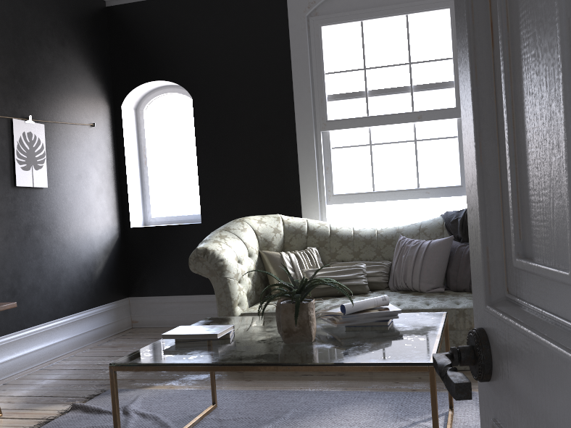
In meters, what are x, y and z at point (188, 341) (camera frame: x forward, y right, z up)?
(3.26, -0.49, -0.65)

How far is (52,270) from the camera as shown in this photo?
5847 mm

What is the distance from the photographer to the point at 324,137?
6281mm

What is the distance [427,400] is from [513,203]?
3217 millimetres

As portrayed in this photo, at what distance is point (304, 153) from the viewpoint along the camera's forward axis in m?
6.26

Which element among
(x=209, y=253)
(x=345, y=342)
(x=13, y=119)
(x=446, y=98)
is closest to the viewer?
(x=345, y=342)

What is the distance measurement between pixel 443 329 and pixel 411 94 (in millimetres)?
3328

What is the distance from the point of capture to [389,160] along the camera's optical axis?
613 cm

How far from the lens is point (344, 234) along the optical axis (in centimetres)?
567

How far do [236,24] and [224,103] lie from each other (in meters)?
0.80

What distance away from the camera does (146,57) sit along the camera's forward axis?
22.5 feet

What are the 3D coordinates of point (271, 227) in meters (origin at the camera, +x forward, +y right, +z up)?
(5.63, -0.12, -0.12)

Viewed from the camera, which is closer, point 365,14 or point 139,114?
point 365,14

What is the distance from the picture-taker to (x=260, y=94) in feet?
21.4

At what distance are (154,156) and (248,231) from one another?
2.27 metres

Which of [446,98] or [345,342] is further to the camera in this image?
[446,98]

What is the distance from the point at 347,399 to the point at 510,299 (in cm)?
322

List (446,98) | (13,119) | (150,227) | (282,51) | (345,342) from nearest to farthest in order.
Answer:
1. (345,342)
2. (13,119)
3. (446,98)
4. (282,51)
5. (150,227)

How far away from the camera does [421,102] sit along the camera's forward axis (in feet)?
19.6

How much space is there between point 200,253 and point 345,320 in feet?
6.44

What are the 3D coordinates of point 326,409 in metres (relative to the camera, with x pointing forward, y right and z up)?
(3.75, 0.24, -1.15)

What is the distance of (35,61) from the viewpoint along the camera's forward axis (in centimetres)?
582
